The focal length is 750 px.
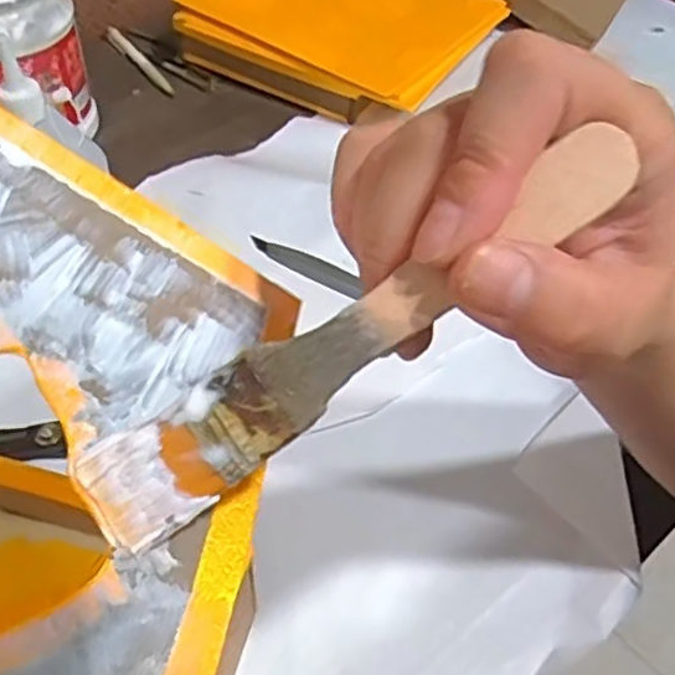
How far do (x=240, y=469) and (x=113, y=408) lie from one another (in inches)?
1.41

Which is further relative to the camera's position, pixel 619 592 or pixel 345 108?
pixel 345 108

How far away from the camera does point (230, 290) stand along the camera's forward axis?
0.22 m

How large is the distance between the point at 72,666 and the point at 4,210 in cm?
10.7

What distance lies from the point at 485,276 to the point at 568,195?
0.03m

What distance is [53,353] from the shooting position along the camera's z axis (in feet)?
0.57

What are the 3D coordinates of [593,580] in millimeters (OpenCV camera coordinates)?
(139, 132, 409)

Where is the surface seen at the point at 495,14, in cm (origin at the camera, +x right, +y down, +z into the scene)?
(16.0, -32.7, 77.3)

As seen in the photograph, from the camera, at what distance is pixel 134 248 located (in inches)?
8.02

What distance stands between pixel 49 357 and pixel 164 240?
5.4 centimetres

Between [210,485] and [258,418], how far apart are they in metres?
0.02

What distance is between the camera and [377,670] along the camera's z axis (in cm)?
38.0

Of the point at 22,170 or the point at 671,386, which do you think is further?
the point at 671,386

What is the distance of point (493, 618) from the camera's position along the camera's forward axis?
40.0 centimetres

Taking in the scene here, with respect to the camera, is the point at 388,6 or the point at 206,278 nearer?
the point at 206,278

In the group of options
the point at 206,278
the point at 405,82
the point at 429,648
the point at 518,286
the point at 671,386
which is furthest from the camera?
the point at 405,82

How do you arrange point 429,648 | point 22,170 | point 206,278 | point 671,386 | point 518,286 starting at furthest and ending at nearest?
point 429,648 > point 671,386 > point 206,278 > point 22,170 > point 518,286

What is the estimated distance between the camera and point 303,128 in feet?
2.22

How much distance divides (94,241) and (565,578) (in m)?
0.33

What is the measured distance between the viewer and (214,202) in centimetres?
60.7

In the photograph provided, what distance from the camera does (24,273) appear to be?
0.586 feet

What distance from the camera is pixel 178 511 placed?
0.549 feet

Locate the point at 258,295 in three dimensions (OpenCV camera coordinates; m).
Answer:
(-0.024, -0.013, 0.227)
